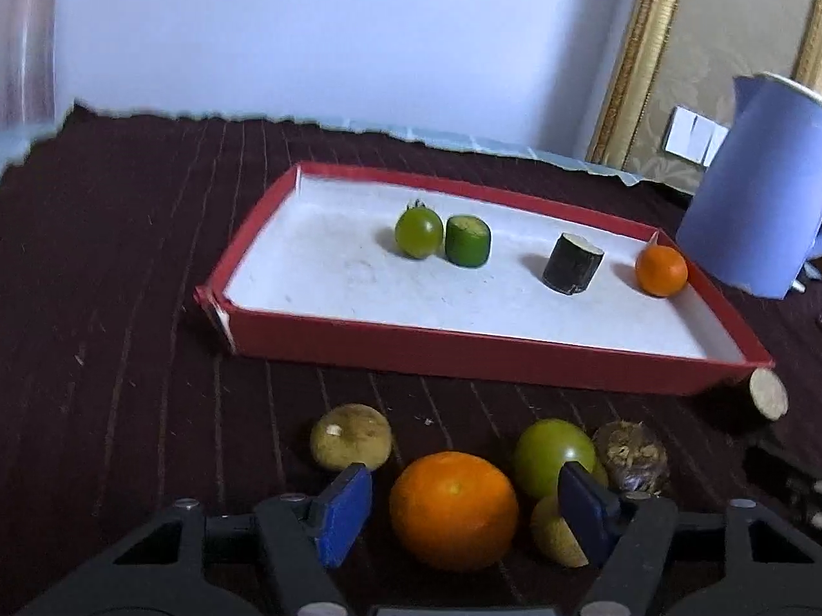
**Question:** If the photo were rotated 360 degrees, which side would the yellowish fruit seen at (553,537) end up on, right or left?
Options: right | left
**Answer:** right

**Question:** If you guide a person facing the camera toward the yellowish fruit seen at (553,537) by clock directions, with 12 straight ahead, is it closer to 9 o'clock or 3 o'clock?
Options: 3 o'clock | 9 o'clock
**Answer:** 9 o'clock

